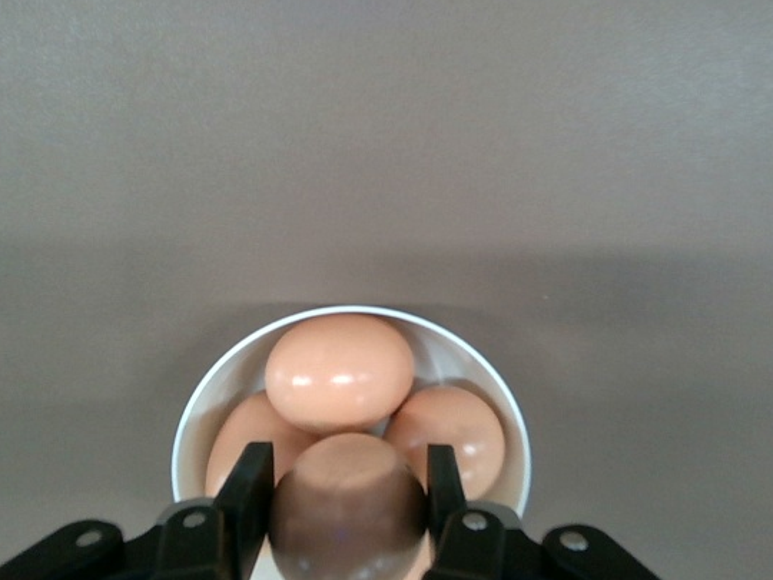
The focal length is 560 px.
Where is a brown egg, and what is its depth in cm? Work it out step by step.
Position in the image: (348, 510)
Opposite edges: (292, 468), (402, 577)
Span in the image = sqrt((402 - 292)**2 + (577 - 468)**2) = 155 px
True span ~ 4.0 cm
Depth = focal length * true span / span in the image = 560 * 4.0 / 155 = 14.5 cm
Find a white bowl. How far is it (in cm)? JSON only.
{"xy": [444, 357], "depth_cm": 20.2}
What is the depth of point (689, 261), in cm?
22.3
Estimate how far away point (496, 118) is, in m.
0.208
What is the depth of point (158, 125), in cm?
20.1
